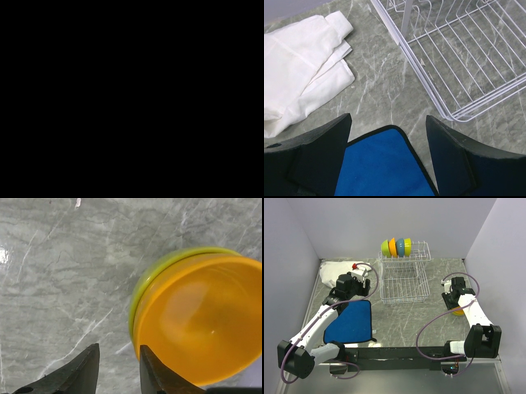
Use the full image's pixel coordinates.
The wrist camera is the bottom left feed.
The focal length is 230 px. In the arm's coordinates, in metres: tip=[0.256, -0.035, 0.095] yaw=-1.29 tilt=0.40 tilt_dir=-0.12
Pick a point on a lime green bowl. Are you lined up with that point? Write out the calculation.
Lime green bowl: at (135, 303)
Going straight down, the gripper lands at: (107, 298)
Offset right in the image ≈ 0.016 m
Offset up in the image ≈ 0.019 m, after correcting for the viewing angle (in raw pixels, the point is below the landing spot)
Image right, in the arm's axes = (cos(yaw), sin(yaw)) = (cos(-1.29), sin(-1.29)) = (0.277, -0.961)
Image up, in the arm's axes = (-sin(yaw), cos(yaw)) = (0.961, 0.277)
Move = offset right × image right + offset up × image up = 0.016 × (0.277, -0.961) + 0.019 × (0.961, 0.277) = (0.023, -0.010) m
New position = tip + move = (0.256, -0.035) + (0.023, -0.010) = (0.279, -0.045) m
Length of the move = √(0.023² + (-0.010)²) = 0.025 m
Lined up (within 0.02 m)? 0.025 ≥ 0.02, so no
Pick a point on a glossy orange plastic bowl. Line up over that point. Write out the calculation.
Glossy orange plastic bowl: at (210, 320)
Going straight down, the gripper lands at: (107, 298)
Offset right in the image ≈ 0.092 m
Offset up in the image ≈ -0.013 m
Image right, in the arm's axes = (cos(yaw), sin(yaw)) = (cos(-1.29), sin(-1.29)) = (0.277, -0.961)
Image up, in the arm's axes = (-sin(yaw), cos(yaw)) = (0.961, 0.277)
Move = offset right × image right + offset up × image up = 0.092 × (0.277, -0.961) + (-0.013) × (0.961, 0.277) = (0.013, -0.092) m
New position = tip + move = (0.256, -0.035) + (0.013, -0.092) = (0.269, -0.127) m
Length of the move = √(0.013² + (-0.092)²) = 0.093 m
Already lined up (within 0.02 m)? 0.093 ≥ 0.02, so no
